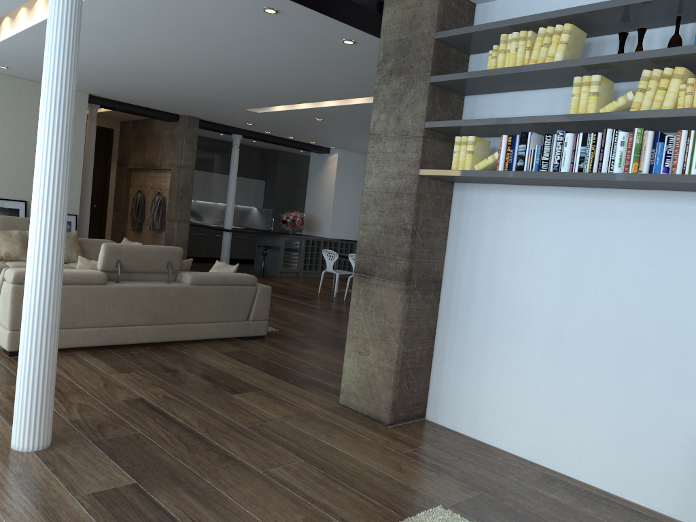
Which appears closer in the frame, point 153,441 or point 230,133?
point 153,441

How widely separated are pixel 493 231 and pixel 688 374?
1446 mm

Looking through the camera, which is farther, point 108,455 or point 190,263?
point 190,263

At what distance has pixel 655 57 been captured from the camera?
299 cm

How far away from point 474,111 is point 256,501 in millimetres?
2894

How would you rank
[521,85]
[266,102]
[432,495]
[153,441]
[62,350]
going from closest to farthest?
[432,495] < [153,441] < [521,85] < [62,350] < [266,102]

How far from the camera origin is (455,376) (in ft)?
14.0

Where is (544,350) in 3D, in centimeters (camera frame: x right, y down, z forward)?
(123, 56, 379)

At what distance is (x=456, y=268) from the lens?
169 inches

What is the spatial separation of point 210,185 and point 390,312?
1136cm

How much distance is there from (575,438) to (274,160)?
1292 centimetres

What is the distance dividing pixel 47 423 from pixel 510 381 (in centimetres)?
277

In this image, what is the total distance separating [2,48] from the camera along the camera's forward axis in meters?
7.32

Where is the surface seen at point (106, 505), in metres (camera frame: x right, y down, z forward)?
(-1.08, 1.09, 2.70)

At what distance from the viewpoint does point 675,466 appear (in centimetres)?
322

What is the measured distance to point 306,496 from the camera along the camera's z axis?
3002 millimetres

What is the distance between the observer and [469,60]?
14.0 ft

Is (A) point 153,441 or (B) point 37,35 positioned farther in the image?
(B) point 37,35

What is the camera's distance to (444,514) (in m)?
2.93

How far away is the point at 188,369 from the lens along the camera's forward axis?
5.06m

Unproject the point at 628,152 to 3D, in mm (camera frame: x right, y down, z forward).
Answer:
(1453, -562, 3123)

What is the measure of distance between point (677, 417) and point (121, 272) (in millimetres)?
4633

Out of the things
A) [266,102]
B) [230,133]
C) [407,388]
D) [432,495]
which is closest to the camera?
[432,495]
